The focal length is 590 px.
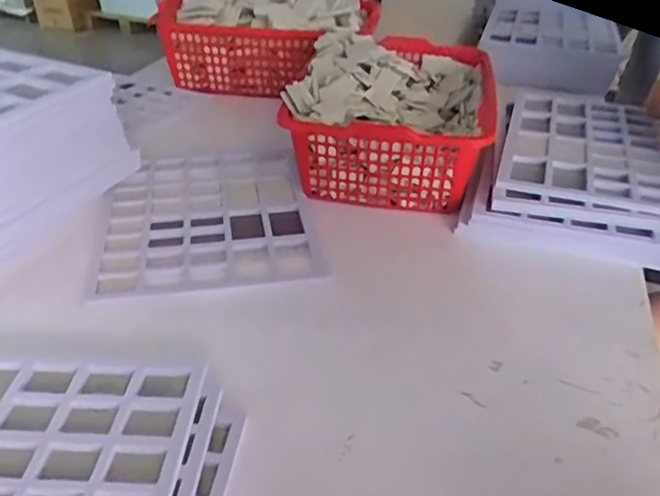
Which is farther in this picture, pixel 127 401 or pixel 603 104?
pixel 603 104

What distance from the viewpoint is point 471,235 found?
0.94 m

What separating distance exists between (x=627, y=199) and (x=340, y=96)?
47.2 cm

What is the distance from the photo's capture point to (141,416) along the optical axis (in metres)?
0.63

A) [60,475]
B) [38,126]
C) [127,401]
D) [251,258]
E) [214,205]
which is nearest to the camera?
[60,475]

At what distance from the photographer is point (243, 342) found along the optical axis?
77.6 cm

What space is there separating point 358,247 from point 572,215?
1.066ft

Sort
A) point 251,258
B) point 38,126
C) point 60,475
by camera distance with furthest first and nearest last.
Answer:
point 251,258 > point 38,126 > point 60,475

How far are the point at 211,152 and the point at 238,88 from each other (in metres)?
0.27

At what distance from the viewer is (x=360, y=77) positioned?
110.0 cm

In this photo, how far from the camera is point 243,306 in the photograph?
0.79 m

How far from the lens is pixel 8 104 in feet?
2.62

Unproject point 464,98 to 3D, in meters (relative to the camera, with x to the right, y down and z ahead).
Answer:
(0.247, -0.275, 1.080)

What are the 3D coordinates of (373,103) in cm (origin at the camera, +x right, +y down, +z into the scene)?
(7.8, -26.0, 105.4)

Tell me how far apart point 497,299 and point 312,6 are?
800 millimetres

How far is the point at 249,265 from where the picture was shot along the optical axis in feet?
2.91

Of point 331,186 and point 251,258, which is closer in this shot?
point 251,258

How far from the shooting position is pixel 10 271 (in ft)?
2.57

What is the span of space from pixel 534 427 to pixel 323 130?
1.739 ft

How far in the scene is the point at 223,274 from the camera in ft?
2.87

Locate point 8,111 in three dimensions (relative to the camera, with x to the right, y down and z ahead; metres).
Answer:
(-0.419, -0.177, 0.766)

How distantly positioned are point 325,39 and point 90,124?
0.48 m

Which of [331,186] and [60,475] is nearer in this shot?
[60,475]
